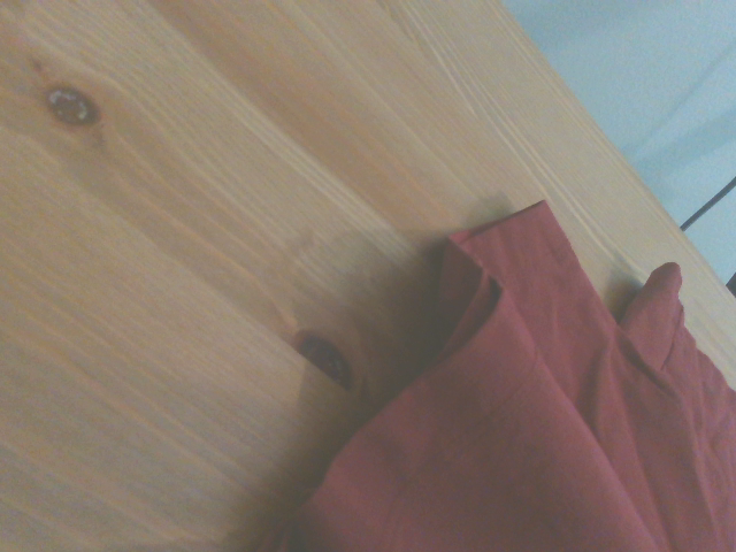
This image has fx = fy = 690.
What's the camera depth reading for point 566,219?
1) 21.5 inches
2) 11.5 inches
2
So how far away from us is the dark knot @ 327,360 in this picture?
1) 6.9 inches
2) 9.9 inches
1
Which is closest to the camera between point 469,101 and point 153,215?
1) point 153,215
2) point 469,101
1
